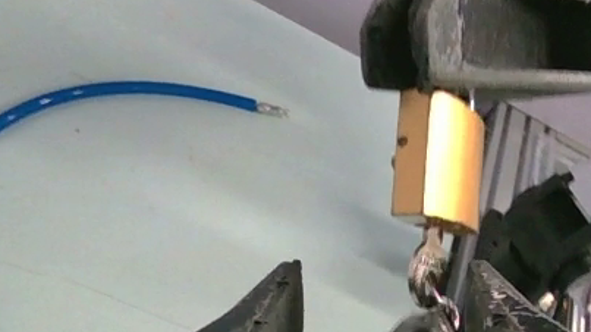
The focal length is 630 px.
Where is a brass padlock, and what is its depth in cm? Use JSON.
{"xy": [439, 144], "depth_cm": 12.7}
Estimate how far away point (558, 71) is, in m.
0.167
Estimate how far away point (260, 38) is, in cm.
73.4
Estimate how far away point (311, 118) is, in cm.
68.6
